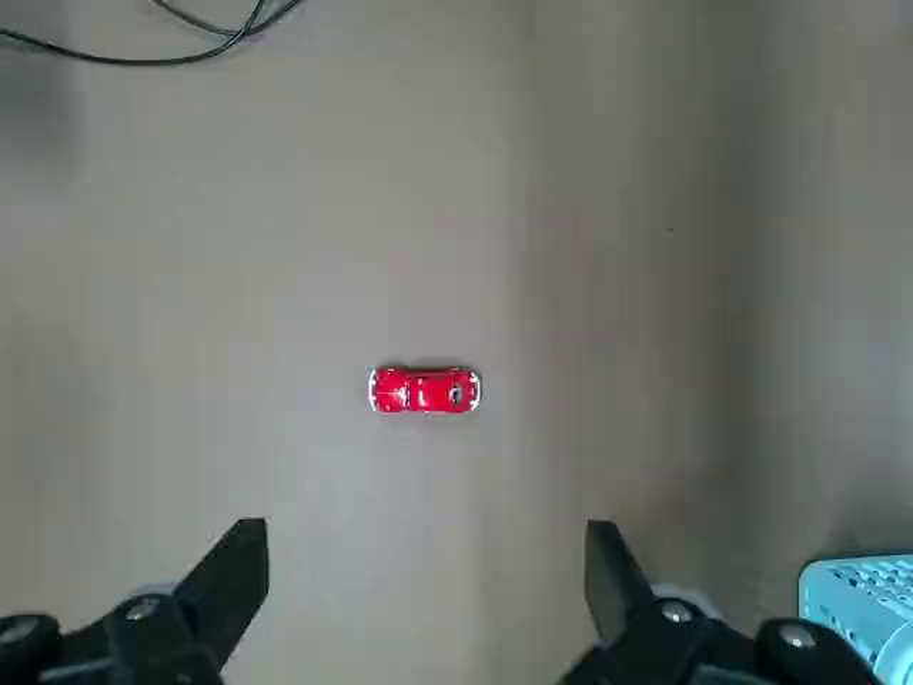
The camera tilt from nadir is 5°.
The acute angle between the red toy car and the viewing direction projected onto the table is 88°.
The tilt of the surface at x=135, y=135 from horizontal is 0°.
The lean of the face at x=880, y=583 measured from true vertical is 6°.
